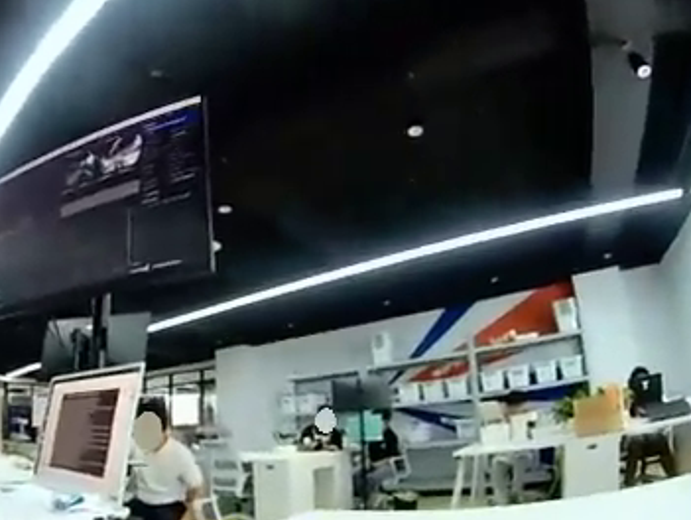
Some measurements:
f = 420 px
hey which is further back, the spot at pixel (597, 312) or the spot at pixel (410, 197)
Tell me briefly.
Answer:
It's the spot at pixel (597, 312).
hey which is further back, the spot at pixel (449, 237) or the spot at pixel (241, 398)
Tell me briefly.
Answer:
It's the spot at pixel (241, 398).
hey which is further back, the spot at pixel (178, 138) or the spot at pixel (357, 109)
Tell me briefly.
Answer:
It's the spot at pixel (357, 109).
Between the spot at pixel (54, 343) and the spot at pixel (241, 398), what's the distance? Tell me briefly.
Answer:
Roughly 4.12m.
